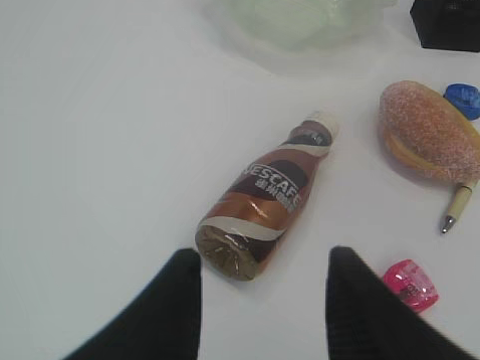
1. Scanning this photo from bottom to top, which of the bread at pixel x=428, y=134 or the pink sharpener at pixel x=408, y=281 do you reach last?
the bread
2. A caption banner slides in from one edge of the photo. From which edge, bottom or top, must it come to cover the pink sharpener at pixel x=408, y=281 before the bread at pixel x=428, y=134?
bottom
